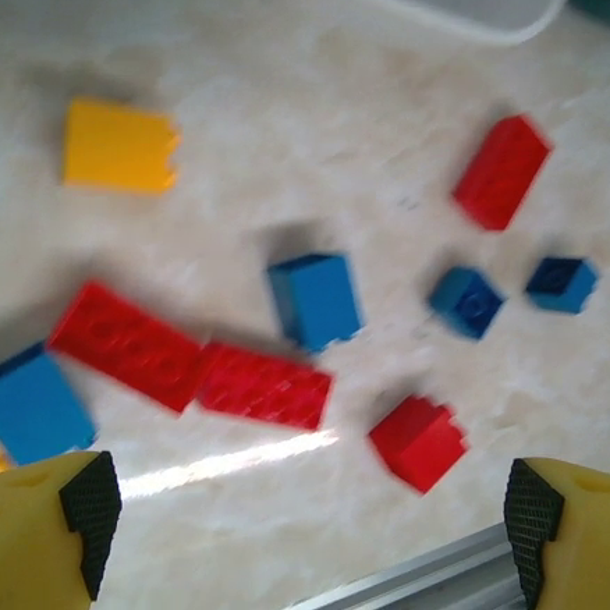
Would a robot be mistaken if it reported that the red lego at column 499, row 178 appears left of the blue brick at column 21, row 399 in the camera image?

yes

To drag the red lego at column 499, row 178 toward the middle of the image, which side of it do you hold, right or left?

left

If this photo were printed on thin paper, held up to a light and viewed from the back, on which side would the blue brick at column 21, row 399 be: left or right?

right

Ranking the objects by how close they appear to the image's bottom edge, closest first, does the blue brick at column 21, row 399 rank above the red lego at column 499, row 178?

yes

